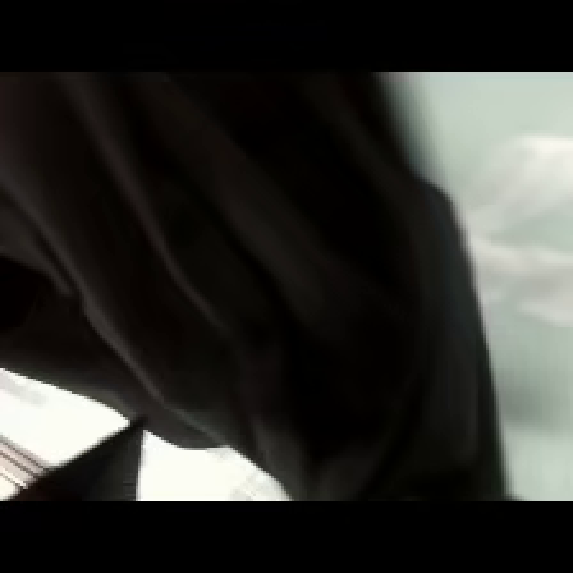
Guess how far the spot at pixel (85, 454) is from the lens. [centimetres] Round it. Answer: Estimated at 16 cm.
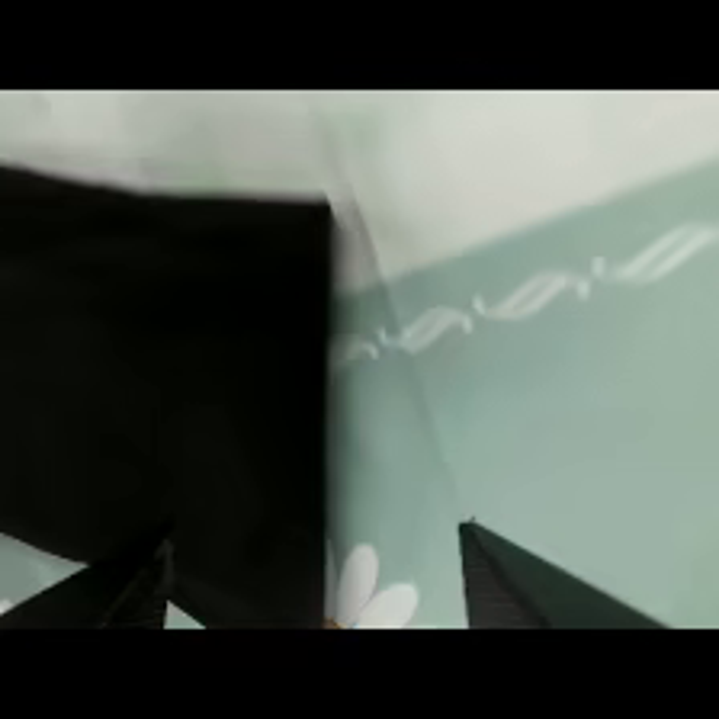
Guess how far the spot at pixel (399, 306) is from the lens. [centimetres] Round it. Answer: Estimated at 24 cm.
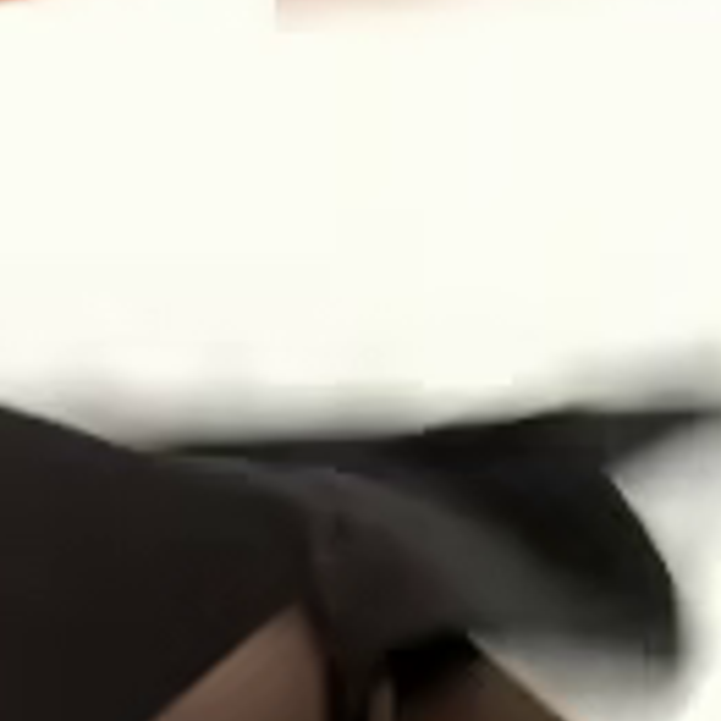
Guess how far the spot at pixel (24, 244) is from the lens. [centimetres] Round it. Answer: Estimated at 63 cm.
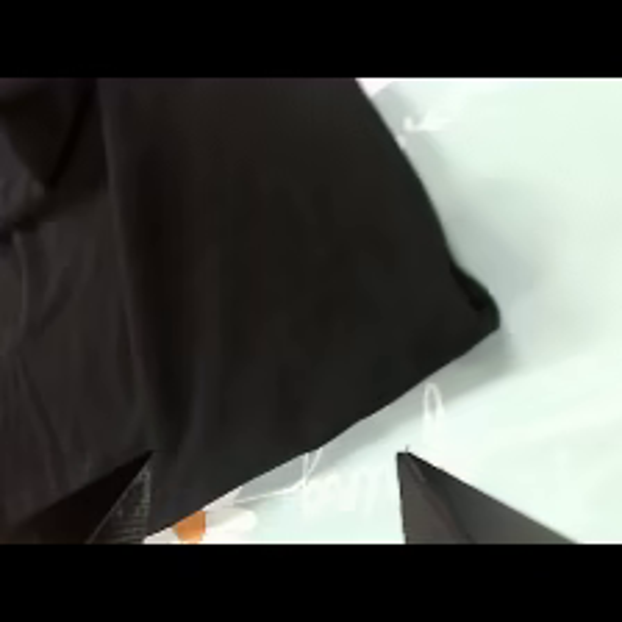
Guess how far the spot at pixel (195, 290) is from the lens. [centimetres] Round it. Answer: Estimated at 31 cm.
